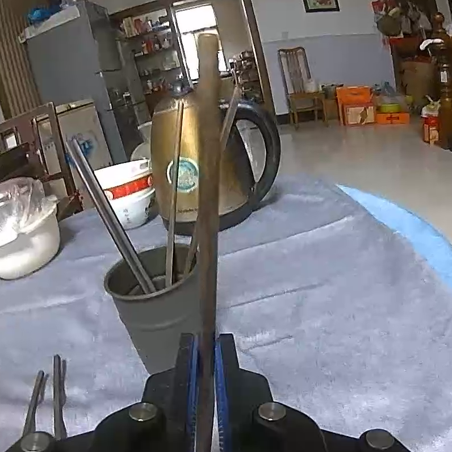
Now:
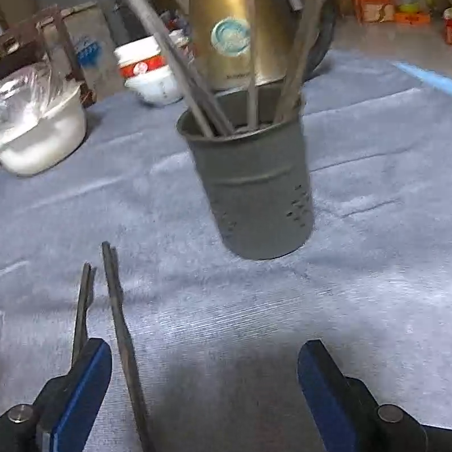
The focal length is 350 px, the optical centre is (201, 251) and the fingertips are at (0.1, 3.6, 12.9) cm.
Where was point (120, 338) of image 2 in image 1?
[58, 432]
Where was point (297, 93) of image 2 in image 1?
[193, 258]
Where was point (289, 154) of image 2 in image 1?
[183, 309]
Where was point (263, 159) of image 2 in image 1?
[161, 312]
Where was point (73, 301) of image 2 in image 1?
[27, 399]
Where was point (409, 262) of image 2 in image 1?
[288, 391]
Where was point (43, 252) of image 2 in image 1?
[9, 353]
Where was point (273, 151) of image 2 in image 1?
[170, 307]
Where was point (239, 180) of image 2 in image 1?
[145, 326]
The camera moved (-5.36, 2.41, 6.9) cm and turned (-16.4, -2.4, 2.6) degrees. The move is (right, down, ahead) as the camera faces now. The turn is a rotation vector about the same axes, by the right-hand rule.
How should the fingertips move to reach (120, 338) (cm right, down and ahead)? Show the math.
In image 1: (58, 432)
Lens distortion: too large to triangulate
Depth by eye ~ 23.1 cm
Right of the camera ~ -5.5 cm
Down from the camera ~ 6.0 cm
Offset = (right, down, depth) - fingertips = (-5.5, 6.0, 23.1) - (0.1, 3.6, 12.9) = (-5.6, 2.4, 10.2) cm
Between the fingers? no
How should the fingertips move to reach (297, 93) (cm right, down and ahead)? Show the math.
In image 1: (193, 258)
Lens distortion: too large to triangulate
Depth by eye ~ 18.8 cm
Right of the camera ~ 5.8 cm
Down from the camera ~ -9.4 cm
Offset = (right, down, depth) - fingertips = (5.8, -9.4, 18.8) - (0.1, 3.6, 12.9) = (5.7, -13.0, 5.9) cm
Between the fingers? no
